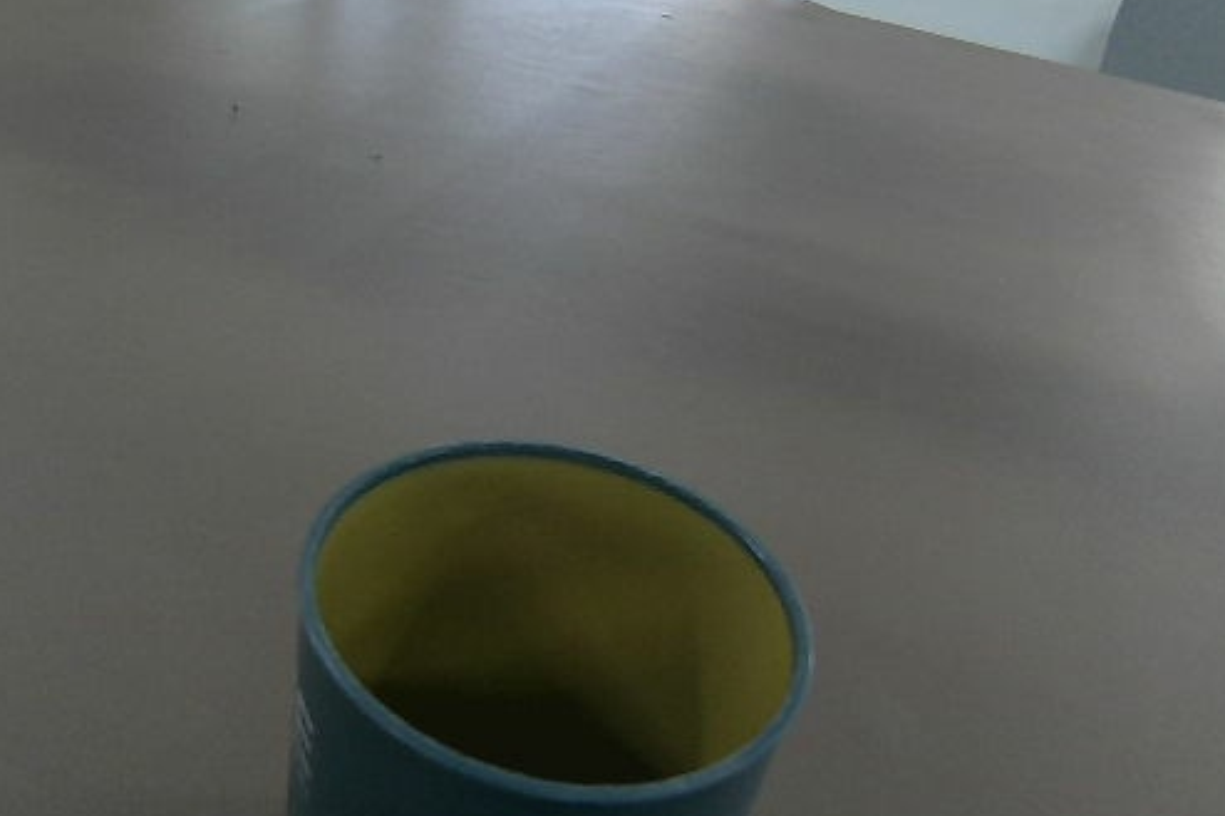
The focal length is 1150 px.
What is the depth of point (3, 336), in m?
0.403
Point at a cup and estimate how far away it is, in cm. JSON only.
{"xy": [556, 660], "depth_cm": 23.0}
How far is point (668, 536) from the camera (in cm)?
20.9
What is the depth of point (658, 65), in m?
0.902
